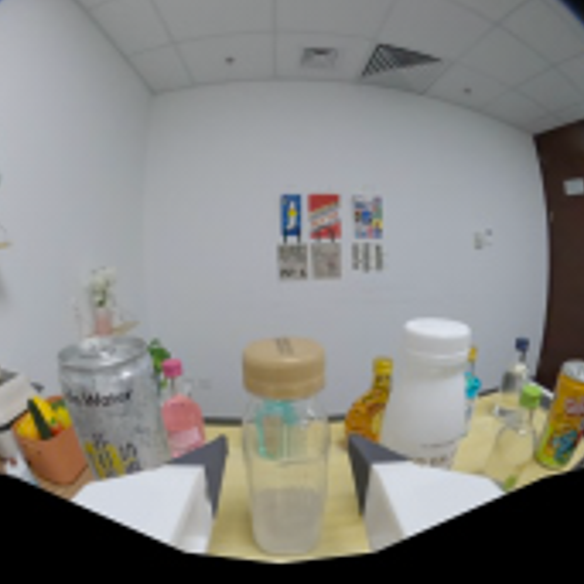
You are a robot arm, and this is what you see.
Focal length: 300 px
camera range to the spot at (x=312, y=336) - 2.03 metres
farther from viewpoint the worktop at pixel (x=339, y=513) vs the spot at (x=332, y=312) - The spot at (x=332, y=312)
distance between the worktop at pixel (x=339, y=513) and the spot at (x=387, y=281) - 1.96 metres
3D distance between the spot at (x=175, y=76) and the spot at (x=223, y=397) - 2.39 metres
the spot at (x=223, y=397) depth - 2.05 metres
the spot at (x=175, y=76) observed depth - 1.59 metres
